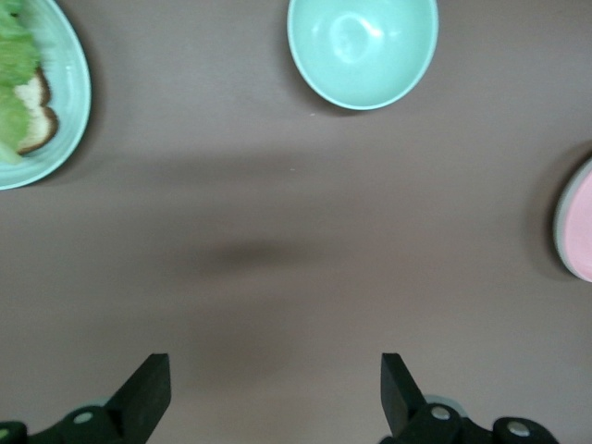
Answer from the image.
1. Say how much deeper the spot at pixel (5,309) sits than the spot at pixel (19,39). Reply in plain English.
The spot at pixel (5,309) is farther from the camera than the spot at pixel (19,39) by 8.3 cm.
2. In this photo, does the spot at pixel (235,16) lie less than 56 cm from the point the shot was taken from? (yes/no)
yes
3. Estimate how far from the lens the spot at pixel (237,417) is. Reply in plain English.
Seen from the camera, the spot at pixel (237,417) lies at a depth of 47.1 cm.
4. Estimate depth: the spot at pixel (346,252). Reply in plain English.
The depth of the spot at pixel (346,252) is 42.9 cm.
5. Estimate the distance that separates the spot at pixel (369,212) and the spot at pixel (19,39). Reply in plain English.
Measured point to point, the spot at pixel (369,212) and the spot at pixel (19,39) are 36.6 cm apart.
